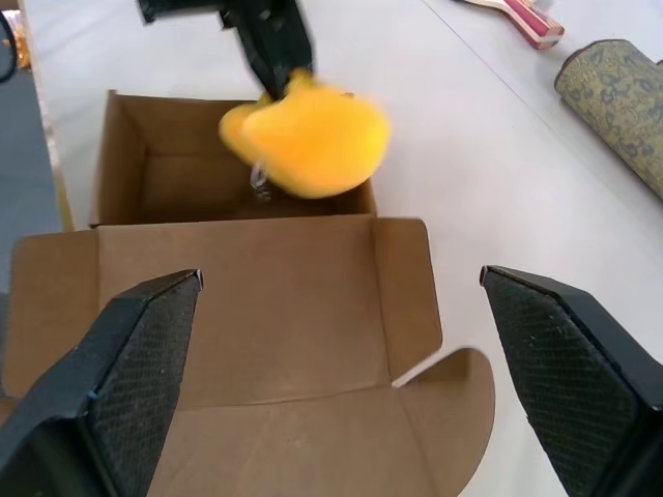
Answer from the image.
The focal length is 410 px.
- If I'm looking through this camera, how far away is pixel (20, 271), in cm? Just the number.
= 17.0
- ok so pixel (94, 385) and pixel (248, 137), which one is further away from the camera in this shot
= pixel (248, 137)
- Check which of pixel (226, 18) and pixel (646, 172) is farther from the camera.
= pixel (646, 172)
